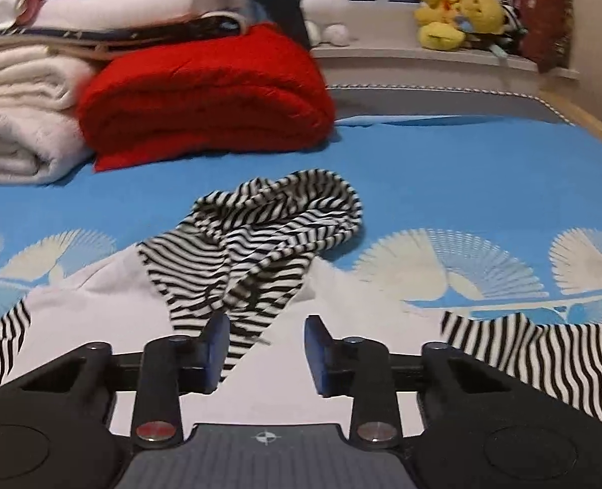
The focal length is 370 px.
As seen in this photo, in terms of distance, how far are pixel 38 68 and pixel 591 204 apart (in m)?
1.250

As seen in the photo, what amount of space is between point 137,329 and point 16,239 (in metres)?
0.420

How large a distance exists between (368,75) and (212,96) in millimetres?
651

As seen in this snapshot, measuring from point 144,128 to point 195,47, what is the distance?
0.208 metres

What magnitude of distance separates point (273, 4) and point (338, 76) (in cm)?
41.8

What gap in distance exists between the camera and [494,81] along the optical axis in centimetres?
109.6

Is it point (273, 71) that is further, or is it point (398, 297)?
point (273, 71)

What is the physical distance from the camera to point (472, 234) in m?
0.524

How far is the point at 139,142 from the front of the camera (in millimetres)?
775

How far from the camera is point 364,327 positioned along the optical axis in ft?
1.274

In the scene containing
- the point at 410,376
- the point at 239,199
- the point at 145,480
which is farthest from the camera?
the point at 239,199

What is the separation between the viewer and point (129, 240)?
1.860ft

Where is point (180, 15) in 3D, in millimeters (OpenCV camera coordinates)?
(-253, -498, 680)

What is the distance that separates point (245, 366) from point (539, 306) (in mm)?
359

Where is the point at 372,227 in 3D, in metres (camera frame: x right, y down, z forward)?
(0.106, -0.025, 0.556)

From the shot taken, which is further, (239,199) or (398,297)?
(239,199)

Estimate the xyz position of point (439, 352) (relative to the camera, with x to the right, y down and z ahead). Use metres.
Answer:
(0.035, 0.027, 0.089)

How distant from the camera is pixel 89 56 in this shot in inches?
28.59

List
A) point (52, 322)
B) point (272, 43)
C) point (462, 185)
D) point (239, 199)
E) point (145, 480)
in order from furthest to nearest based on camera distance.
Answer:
point (272, 43) → point (462, 185) → point (239, 199) → point (52, 322) → point (145, 480)

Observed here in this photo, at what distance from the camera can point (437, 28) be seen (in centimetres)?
105.1

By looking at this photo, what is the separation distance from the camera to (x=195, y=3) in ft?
2.226

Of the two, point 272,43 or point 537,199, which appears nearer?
point 537,199

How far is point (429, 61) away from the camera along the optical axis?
42.88 inches
